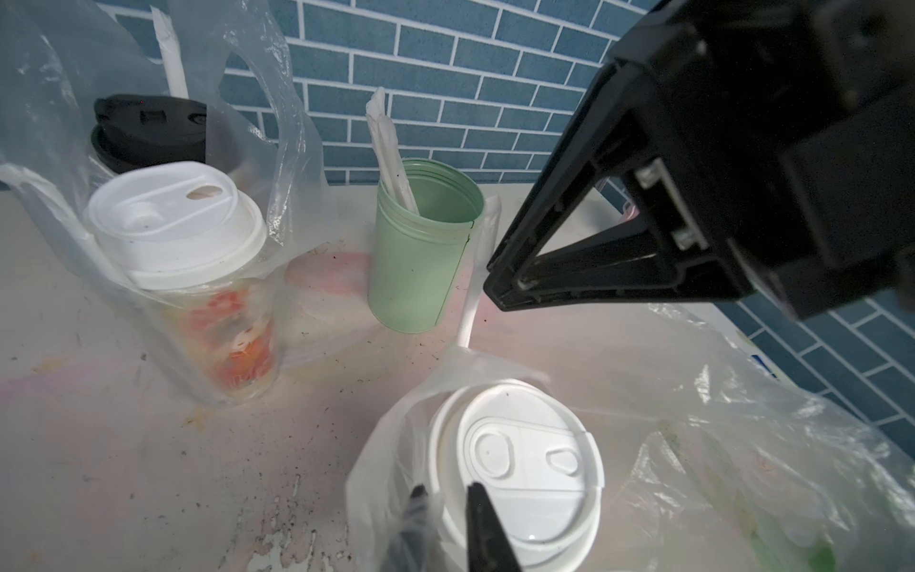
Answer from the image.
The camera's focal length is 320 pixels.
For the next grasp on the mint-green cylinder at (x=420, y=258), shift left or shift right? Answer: left
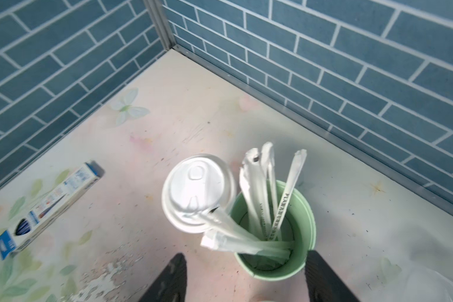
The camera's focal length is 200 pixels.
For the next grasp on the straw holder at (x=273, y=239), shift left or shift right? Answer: right
